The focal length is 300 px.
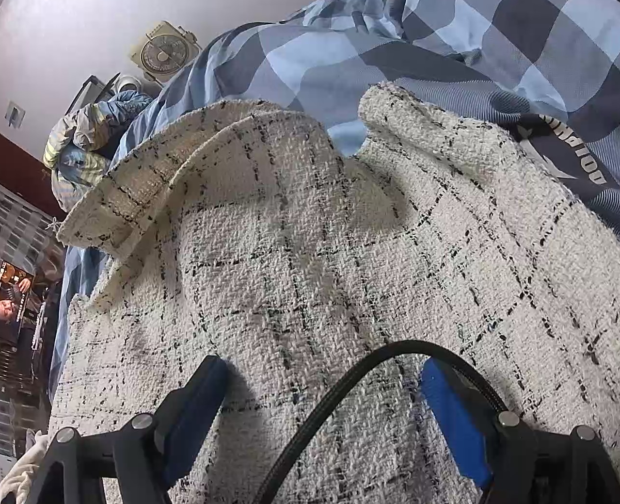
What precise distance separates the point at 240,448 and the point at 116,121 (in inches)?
75.67

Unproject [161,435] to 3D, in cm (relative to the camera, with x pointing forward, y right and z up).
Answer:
(6.3, -4.2, -4.9)

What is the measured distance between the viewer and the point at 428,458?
0.082 meters

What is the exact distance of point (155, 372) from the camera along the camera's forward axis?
4.98 inches

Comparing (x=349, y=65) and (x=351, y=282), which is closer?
(x=351, y=282)

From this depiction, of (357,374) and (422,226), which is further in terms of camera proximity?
(422,226)

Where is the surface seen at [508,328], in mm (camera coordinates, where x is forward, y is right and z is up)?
(92, 76, -28)

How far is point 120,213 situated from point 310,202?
0.344 ft

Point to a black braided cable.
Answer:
(305, 431)

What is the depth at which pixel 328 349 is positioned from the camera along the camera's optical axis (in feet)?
0.347

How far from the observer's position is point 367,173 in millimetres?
145

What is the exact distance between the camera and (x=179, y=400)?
0.081 meters

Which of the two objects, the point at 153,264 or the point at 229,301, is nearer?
the point at 229,301

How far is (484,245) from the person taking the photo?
4.23 inches

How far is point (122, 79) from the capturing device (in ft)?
5.499

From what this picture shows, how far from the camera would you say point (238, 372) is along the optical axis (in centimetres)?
10.6

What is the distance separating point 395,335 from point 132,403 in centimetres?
13.7

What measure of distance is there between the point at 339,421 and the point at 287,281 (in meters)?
0.059
